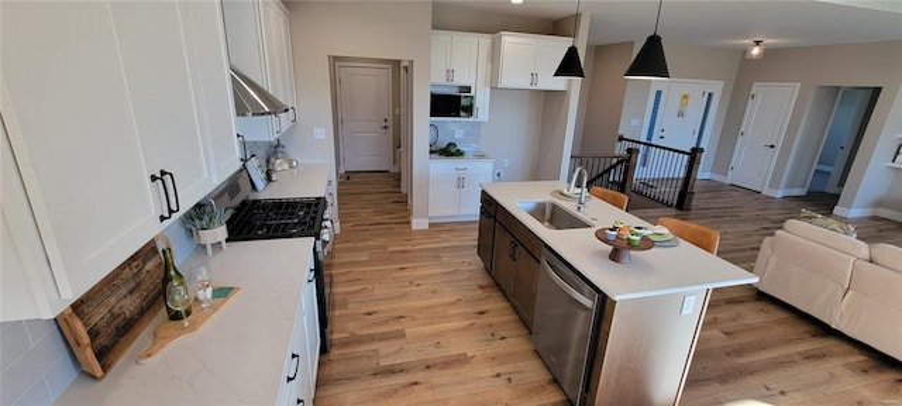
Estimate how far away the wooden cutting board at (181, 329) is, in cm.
139.8
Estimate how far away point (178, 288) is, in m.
1.458
